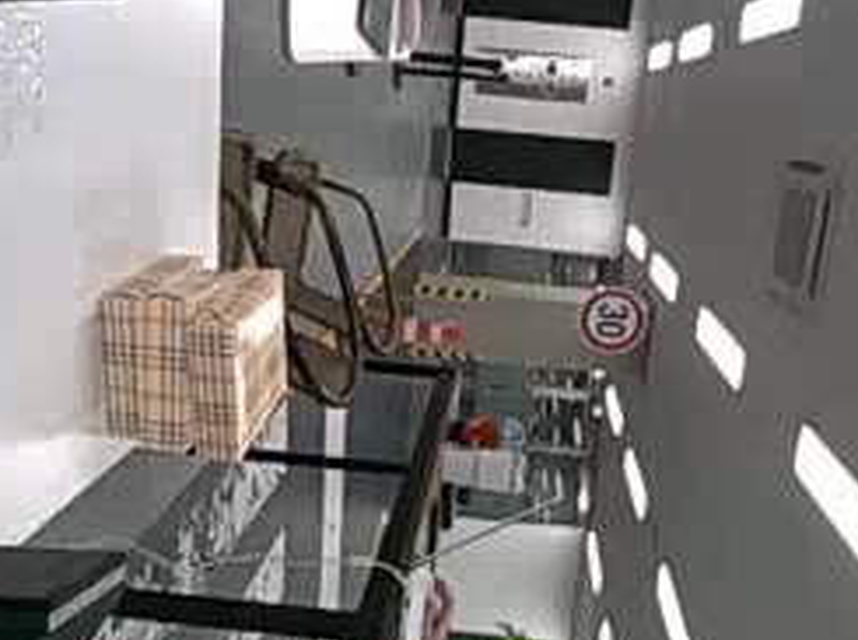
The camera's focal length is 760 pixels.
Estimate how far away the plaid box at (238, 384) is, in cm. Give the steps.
Physical span ≈ 12.8 cm
Opposite edges: (238, 274), (238, 459)
Span in pixels = 459 - 274 = 185 px
Depth = focal length * physical span / span in pixels = 760 * 12.8 / 185 = 52.6 cm
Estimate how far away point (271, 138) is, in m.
3.311
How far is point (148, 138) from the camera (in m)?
0.537
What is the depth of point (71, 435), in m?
0.469
